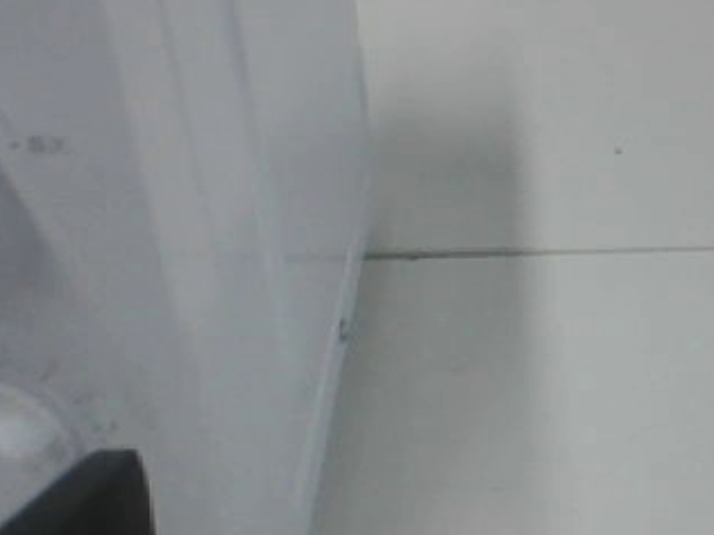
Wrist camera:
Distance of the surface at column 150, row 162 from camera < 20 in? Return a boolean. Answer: true
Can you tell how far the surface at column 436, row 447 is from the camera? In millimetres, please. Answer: Around 398 mm.
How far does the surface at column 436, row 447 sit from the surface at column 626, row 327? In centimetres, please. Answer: Approximately 10.6 cm.
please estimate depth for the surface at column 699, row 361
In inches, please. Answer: Somewhere near 17.0 in.
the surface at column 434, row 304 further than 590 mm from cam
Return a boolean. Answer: false
